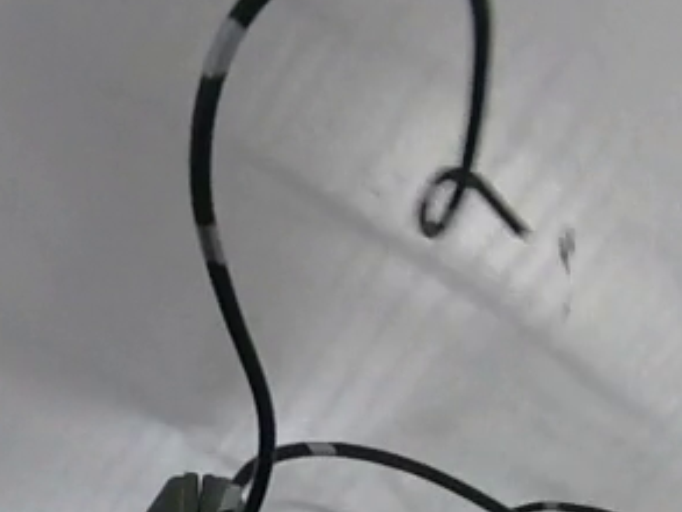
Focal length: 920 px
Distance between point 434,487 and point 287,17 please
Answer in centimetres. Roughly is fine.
9 cm
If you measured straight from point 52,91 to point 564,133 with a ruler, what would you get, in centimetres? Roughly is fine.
8 cm
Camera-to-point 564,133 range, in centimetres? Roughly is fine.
15 cm
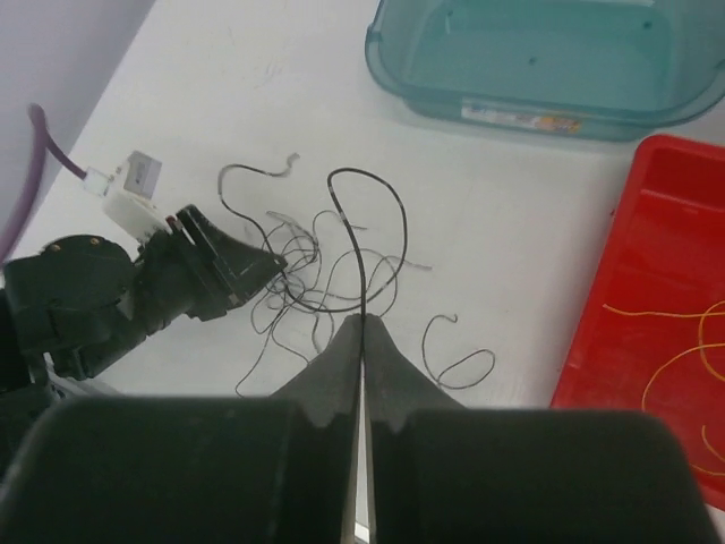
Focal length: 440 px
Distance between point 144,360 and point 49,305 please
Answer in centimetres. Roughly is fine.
31 cm
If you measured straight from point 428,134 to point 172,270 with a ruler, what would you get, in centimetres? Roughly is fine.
35 cm
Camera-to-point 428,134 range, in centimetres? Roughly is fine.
56 cm
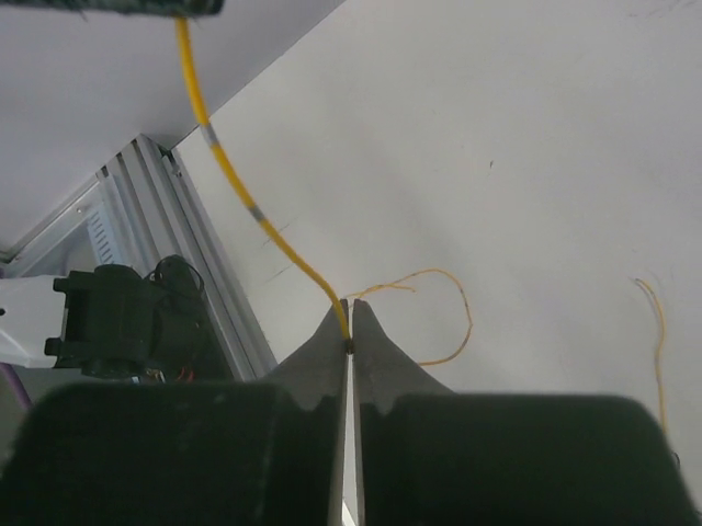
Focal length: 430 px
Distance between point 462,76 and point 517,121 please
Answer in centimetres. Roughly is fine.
8 cm
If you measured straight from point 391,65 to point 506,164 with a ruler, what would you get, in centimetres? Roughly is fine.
17 cm
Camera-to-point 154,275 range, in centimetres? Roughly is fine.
47 cm
